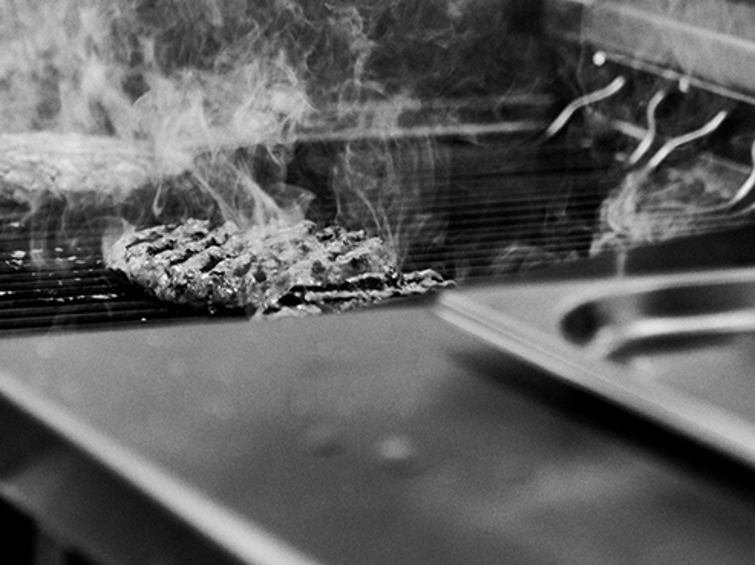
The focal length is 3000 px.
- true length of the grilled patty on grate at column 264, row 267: 0.13 m
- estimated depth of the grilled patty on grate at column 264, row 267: 1.18 m
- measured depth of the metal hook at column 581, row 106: 1.47 m
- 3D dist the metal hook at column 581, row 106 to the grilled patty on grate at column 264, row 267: 0.34 m
